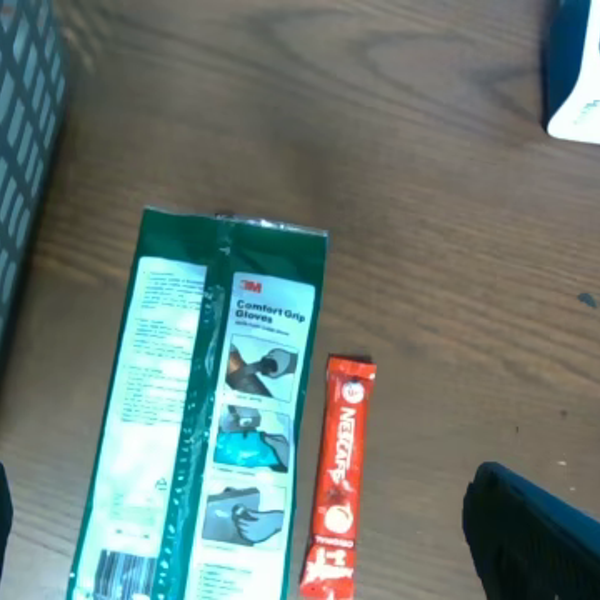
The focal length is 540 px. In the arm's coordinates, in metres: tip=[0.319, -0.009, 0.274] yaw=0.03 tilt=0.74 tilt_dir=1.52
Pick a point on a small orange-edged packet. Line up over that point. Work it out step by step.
Small orange-edged packet: pixel (350, 402)
Where the gripper would land: (199, 464)
Error right in the picture: about 0.103 m
Error up in the picture: about 0.041 m
Picture right, in the arm's axes = (cos(yaw), sin(yaw)) = (cos(0.03), sin(0.03)) = (1.000, 0.030)
Picture up, in the arm's axes = (-sin(yaw), cos(yaw)) = (-0.030, 1.000)
Move = error right * picture right + error up * picture up = 0.103 * (1.000, 0.030) + 0.041 * (-0.030, 1.000) = (0.102, 0.044) m
Goal = tip + move = (0.319, -0.009) + (0.102, 0.044) = (0.421, 0.035) m
Length of the move = sqrt(0.102^2 + 0.044^2) = 0.111 m
Lined up to begin with (within 0.02 m)? 0.111 >= 0.02, so no
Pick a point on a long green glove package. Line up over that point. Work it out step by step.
Long green glove package: pixel (187, 522)
Where the gripper would land: (199, 464)
Error right in the picture: about -0.006 m
Error up in the picture: about -0.036 m
Picture right, in the arm's axes = (cos(yaw), sin(yaw)) = (cos(0.03), sin(0.03)) = (1.000, 0.030)
Picture up, in the arm's axes = (-sin(yaw), cos(yaw)) = (-0.030, 1.000)
Move = error right * picture right + error up * picture up = -0.006 * (1.000, 0.030) + (-0.036) * (-0.030, 1.000) = (-0.005, -0.036) m
Goal = tip + move = (0.319, -0.009) + (-0.005, -0.036) = (0.314, -0.045) m
Length of the move = sqrt((-0.005)^2 + (-0.036)^2) = 0.036 m
Lined up to begin with (within 0.02 m)? 0.036 >= 0.02, so no
